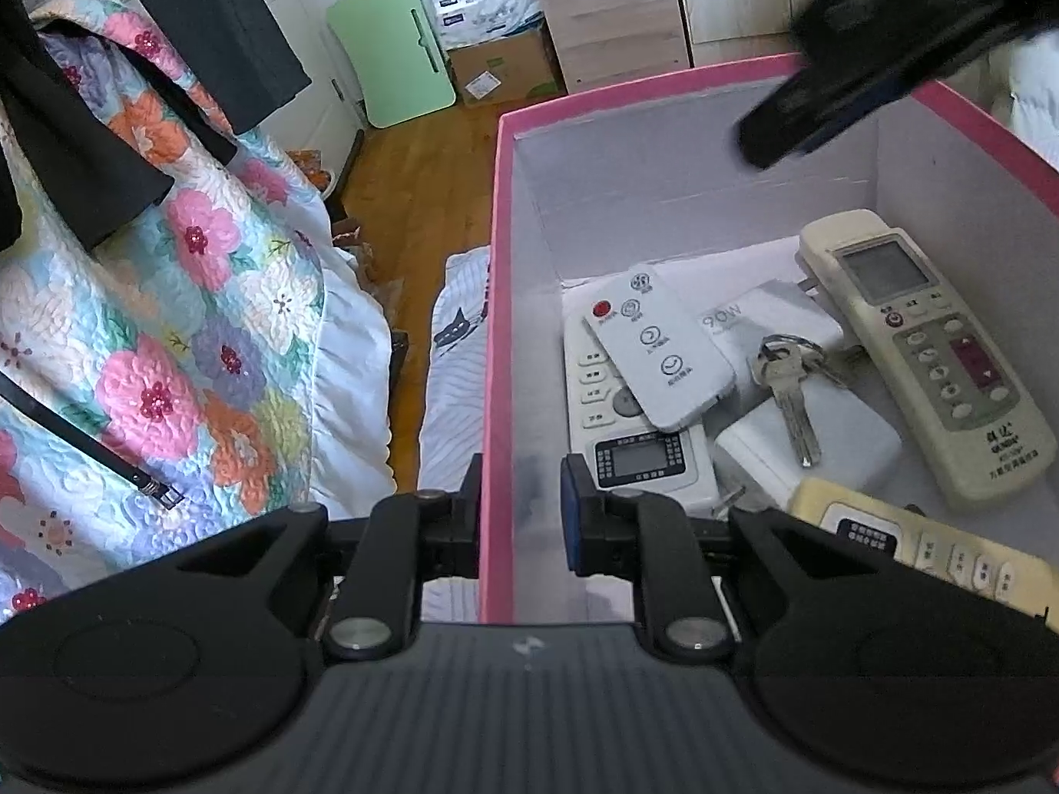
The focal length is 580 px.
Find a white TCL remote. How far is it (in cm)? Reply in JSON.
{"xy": [660, 349], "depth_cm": 23.4}
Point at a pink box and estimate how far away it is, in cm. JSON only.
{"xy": [617, 176], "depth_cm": 27.6}
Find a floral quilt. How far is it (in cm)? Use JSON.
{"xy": [216, 342], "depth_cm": 78.5}
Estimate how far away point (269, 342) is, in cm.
88.1
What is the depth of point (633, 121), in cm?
25.5
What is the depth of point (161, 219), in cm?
71.0
